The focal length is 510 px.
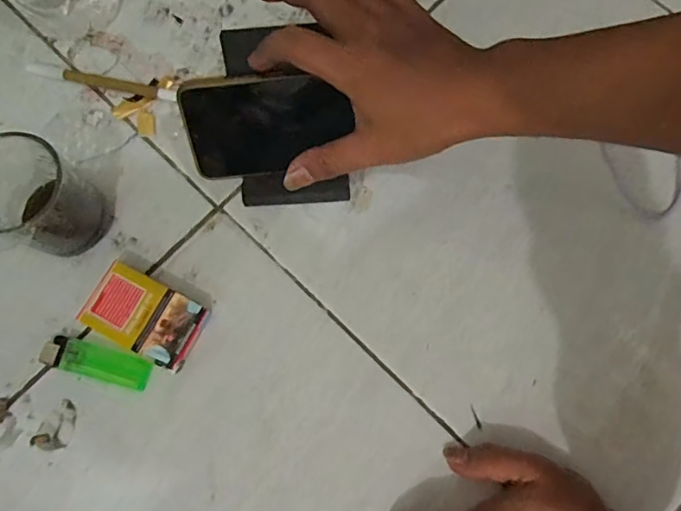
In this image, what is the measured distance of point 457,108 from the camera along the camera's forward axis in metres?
0.293

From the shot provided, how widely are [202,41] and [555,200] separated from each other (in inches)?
12.94

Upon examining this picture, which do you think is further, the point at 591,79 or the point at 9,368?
the point at 9,368

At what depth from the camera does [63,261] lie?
1.324 feet

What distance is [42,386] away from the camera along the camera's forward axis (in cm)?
38.5

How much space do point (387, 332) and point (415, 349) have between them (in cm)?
2.4

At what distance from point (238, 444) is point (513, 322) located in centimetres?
22.1

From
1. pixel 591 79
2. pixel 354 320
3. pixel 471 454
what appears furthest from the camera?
pixel 354 320

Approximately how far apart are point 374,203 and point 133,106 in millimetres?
220

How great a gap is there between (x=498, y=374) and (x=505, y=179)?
15.6 cm

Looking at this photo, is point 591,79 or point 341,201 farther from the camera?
point 341,201

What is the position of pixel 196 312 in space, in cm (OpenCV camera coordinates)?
(-10.6, 4.2, 37.9)

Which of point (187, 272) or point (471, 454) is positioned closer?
point (471, 454)

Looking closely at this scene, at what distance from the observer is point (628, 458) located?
0.364 metres

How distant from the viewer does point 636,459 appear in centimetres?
36.4

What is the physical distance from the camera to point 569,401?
14.73 inches

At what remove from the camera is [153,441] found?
371 millimetres

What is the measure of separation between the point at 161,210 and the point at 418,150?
0.222m

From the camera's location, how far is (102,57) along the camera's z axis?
449 mm

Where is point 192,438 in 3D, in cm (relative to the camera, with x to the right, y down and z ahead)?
(-10.7, 13.1, 37.0)

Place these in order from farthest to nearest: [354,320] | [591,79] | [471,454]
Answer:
[354,320]
[471,454]
[591,79]

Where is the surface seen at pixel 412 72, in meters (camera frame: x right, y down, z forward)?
(0.041, -0.104, 0.294)

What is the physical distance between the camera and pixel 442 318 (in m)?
0.392
